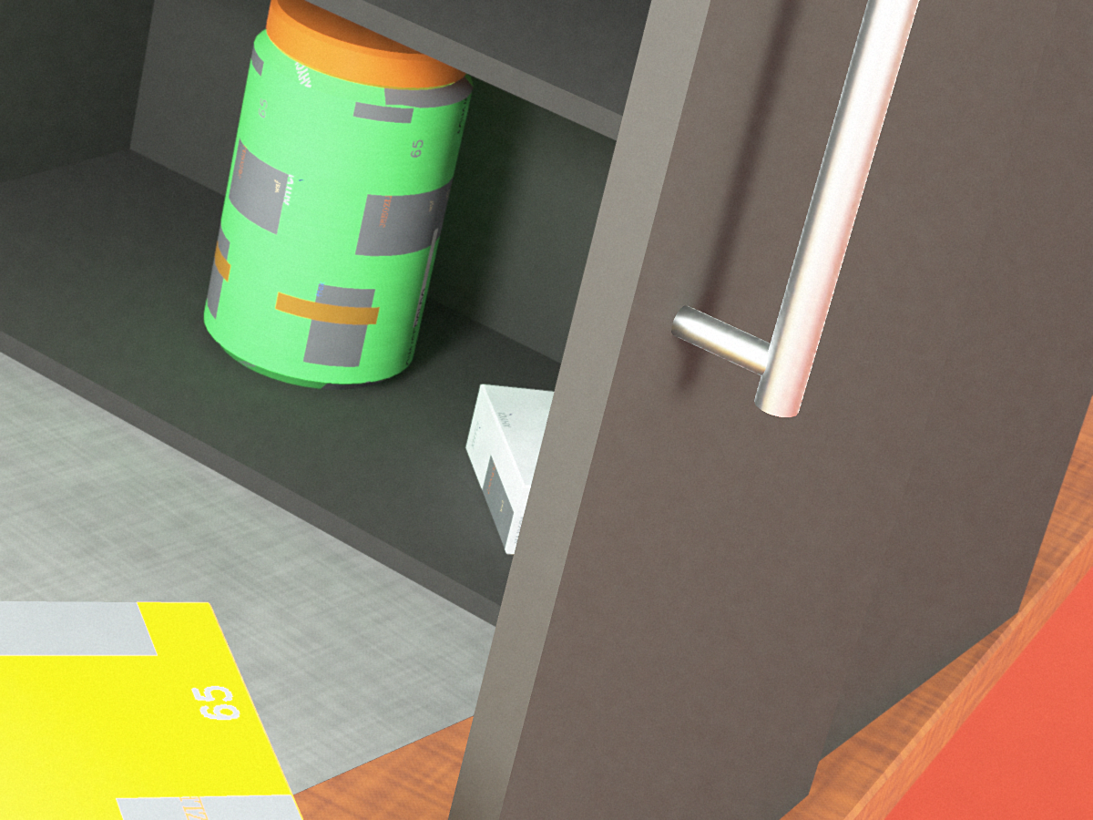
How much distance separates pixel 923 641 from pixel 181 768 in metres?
0.489

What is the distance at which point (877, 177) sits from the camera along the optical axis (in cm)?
74.6

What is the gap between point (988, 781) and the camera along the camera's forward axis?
8.311 feet

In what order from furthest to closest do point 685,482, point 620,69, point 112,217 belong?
point 112,217 → point 620,69 → point 685,482

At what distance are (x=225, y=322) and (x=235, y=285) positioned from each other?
0.057 ft

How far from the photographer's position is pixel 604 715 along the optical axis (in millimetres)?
738

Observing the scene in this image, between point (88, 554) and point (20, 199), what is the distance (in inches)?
11.26

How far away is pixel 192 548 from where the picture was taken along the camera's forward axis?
999 millimetres

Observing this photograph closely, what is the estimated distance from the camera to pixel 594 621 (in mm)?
703

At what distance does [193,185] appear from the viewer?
127.4 centimetres

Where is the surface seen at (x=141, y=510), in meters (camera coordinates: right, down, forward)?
(-0.148, 0.037, 1.016)

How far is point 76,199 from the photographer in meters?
1.230

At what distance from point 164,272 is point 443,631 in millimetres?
270

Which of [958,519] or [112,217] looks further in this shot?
[112,217]

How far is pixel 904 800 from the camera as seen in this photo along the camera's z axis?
97.32 inches

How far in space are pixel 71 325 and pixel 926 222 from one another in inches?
17.35

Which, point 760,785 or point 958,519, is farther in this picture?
point 958,519

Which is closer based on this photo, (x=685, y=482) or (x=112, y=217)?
(x=685, y=482)

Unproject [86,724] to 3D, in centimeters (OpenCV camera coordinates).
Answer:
(-9.5, 6.5, 57.3)

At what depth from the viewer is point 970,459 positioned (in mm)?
963

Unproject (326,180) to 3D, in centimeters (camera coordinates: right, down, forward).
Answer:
(-8.5, -8.8, 107.0)

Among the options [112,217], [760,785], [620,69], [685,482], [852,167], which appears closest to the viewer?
[852,167]

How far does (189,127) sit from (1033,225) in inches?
19.23
